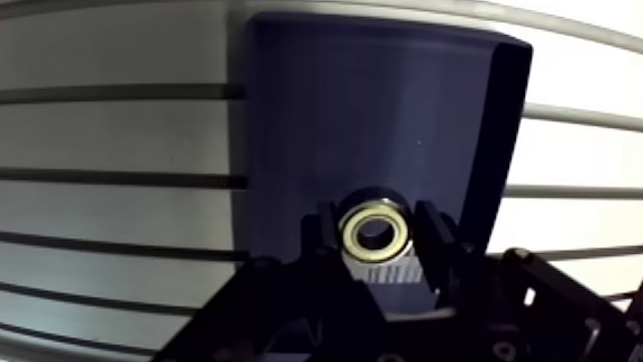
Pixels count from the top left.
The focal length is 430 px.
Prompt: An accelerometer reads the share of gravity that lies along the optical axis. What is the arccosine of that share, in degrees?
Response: Around 28°.

